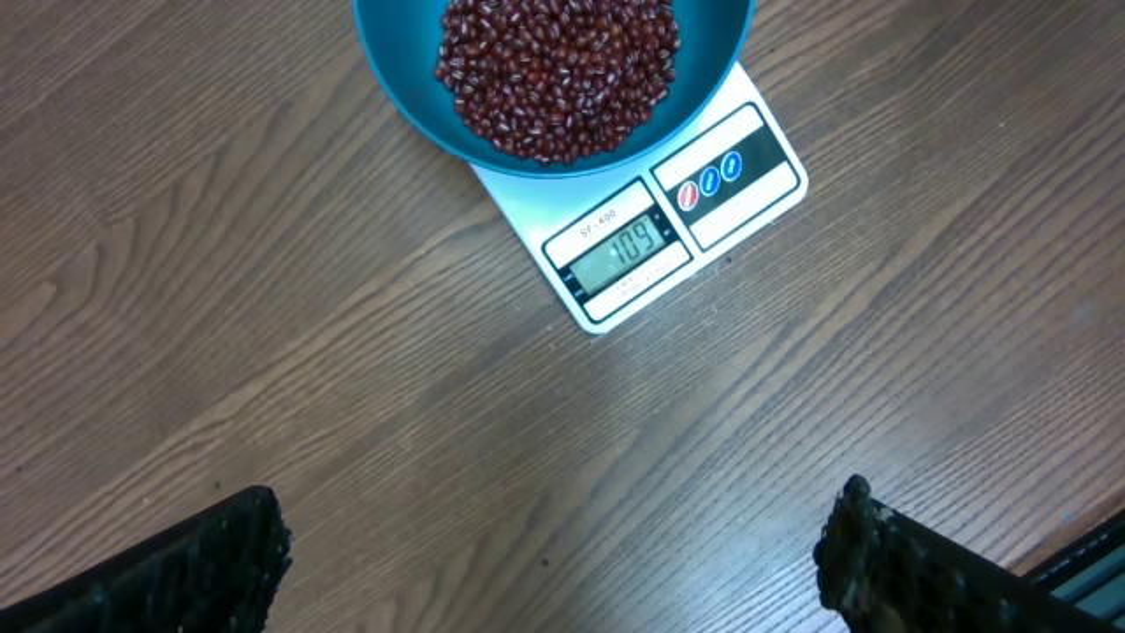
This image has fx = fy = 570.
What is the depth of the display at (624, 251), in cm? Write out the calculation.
True span ≈ 5.3 cm
Opposite edges: (579, 283), (657, 228)
Apparent span = sqrt((657 - 579)^2 + (283 - 228)^2) = 95 px
Distance from the camera = focal length * true span / apparent span = 570 * 5.3 / 95 = 31.8 cm
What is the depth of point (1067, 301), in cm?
33.1
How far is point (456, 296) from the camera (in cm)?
34.2
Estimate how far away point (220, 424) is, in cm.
34.9
